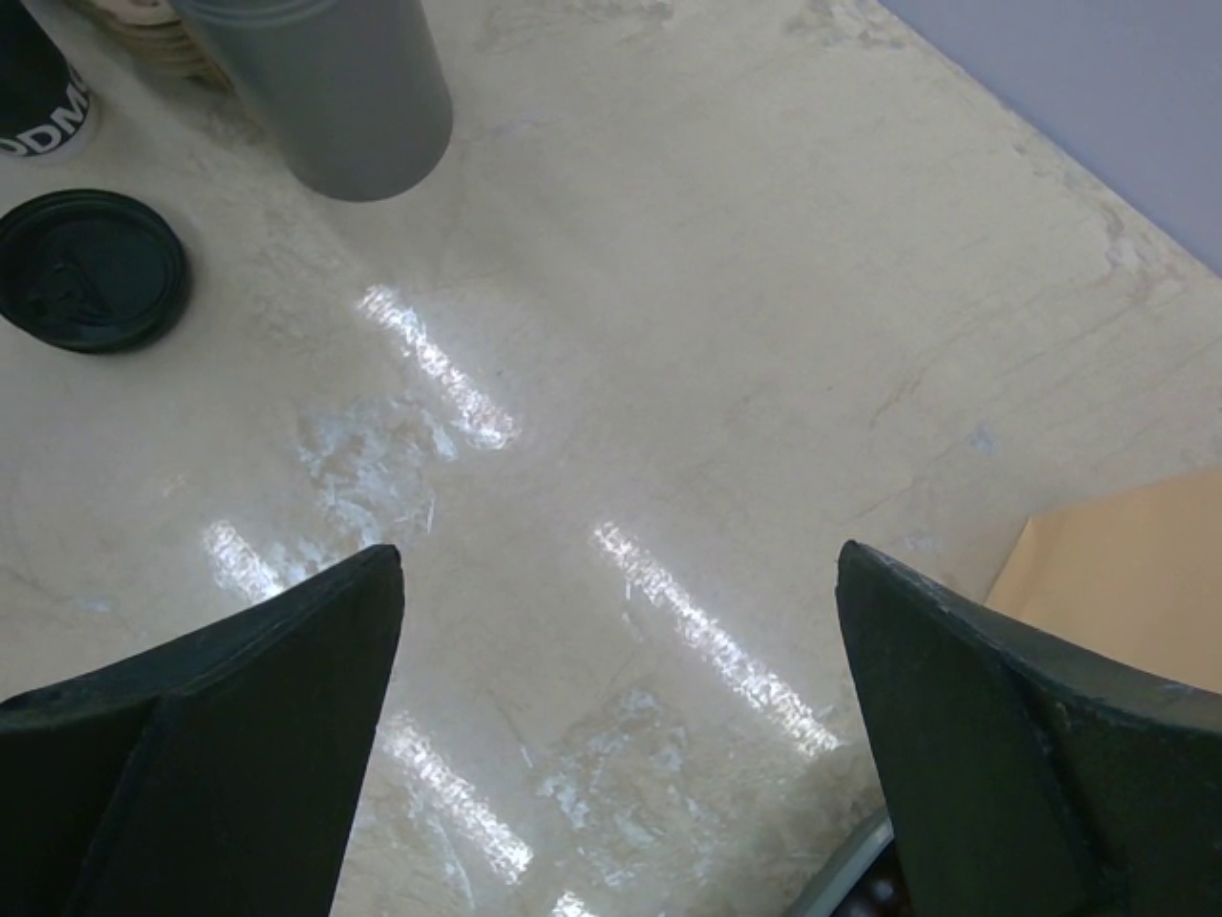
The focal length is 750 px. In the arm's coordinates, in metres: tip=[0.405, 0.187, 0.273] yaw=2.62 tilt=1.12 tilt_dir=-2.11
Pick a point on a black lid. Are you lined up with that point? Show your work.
Black lid: pixel (96, 276)
Going straight down, the gripper lands at: (609, 618)
Gap right in the image: about -0.287 m
Gap up in the image: about 0.184 m
Image right, in the arm's axes = (cos(yaw), sin(yaw)) = (cos(2.62), sin(2.62)) = (-0.867, 0.498)
Image up, in the arm's axes = (-sin(yaw), cos(yaw)) = (-0.498, -0.867)
Move = gap right * image right + gap up * image up = -0.287 * (-0.867, 0.498) + 0.184 * (-0.498, -0.867) = (0.157, -0.302) m
Target = tip + move = (0.405, 0.187) + (0.157, -0.302) = (0.562, -0.115) m
Distance to move = sqrt(0.157^2 + (-0.302)^2) = 0.340 m
Lined up (within 0.02 m)? 0.340 >= 0.02, so no
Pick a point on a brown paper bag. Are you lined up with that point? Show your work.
Brown paper bag: pixel (1117, 574)
Going straight down, the gripper lands at: (609, 618)
Gap right in the image: about 0.207 m
Gap up in the image: about 0.013 m
Image right, in the arm's axes = (cos(yaw), sin(yaw)) = (cos(2.62), sin(2.62)) = (-0.867, 0.498)
Image up, in the arm's axes = (-sin(yaw), cos(yaw)) = (-0.498, -0.867)
Move = gap right * image right + gap up * image up = 0.207 * (-0.867, 0.498) + 0.013 * (-0.498, -0.867) = (-0.186, 0.092) m
Target = tip + move = (0.405, 0.187) + (-0.186, 0.092) = (0.219, 0.279) m
Distance to move = sqrt((-0.186)^2 + 0.092^2) = 0.208 m
Lined up (within 0.02 m)? 0.208 >= 0.02, so no
